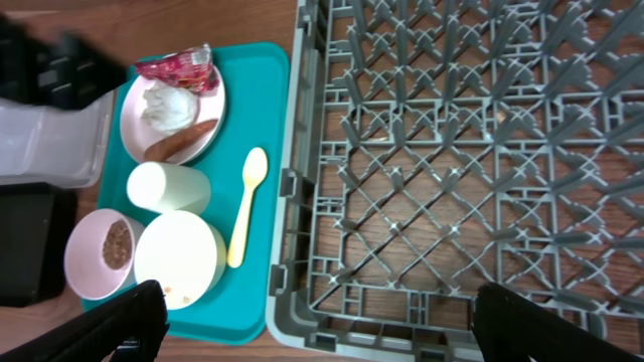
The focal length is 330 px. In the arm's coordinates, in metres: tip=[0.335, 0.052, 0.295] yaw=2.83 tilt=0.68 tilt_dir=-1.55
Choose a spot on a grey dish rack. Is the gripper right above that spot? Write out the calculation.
Grey dish rack: at (453, 151)
Going straight down, the gripper lands at: (385, 260)
Error right in the picture ≈ 0.081 m
Error up in the picture ≈ 0.124 m
Picture right, in the arm's axes = (cos(yaw), sin(yaw)) = (cos(2.83), sin(2.83)) = (-0.952, 0.307)
Picture up, in the arm's axes = (-sin(yaw), cos(yaw)) = (-0.307, -0.952)
Move = error right × picture right + error up × picture up = 0.081 × (-0.952, 0.307) + 0.124 × (-0.307, -0.952) = (-0.115, -0.093) m
New position = tip + move = (0.335, 0.052) + (-0.115, -0.093) = (0.220, -0.041) m
Length of the move = √((-0.115)² + (-0.093)²) = 0.148 m
Lined up (within 0.02 m)? 0.148 ≥ 0.02, so no
